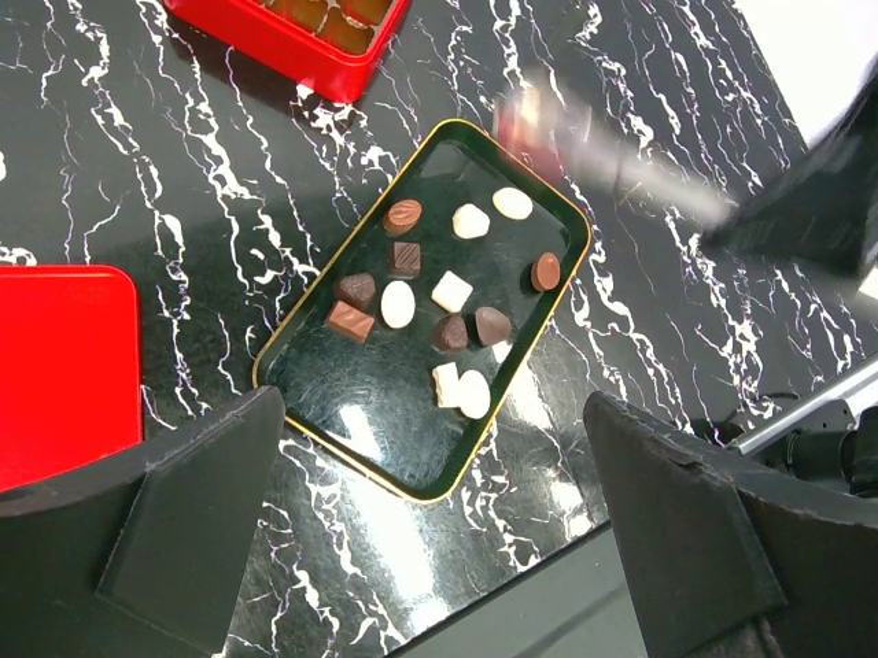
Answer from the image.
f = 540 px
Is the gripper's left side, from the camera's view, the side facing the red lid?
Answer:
yes
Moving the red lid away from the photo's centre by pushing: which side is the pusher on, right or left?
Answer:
right
